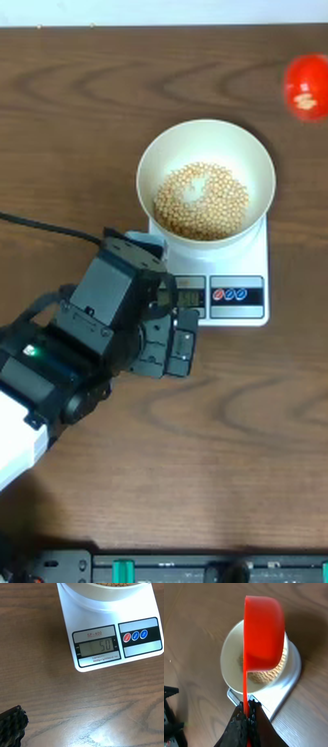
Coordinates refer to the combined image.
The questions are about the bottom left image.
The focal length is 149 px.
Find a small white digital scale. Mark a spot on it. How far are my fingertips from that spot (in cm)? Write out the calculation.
Where the fingertips would meet: at (95, 717), depth ~ 9.5 cm
Small white digital scale: at (86, 620), depth ~ 22.3 cm
Ahead = object depth - fingertip depth = 22.3 - 9.5 = 12.8 cm
Right of the fingertips ~ -1.5 cm
Down from the fingertips ~ -10.2 cm
Total distance = sqrt(ahead**2 + right**2 + down**2) = sqrt(12.8**2 + (-1.5)**2 + (-10.2)**2) = 16.4 cm
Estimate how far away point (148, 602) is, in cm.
23.9
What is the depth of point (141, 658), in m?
0.252
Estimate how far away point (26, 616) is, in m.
0.236
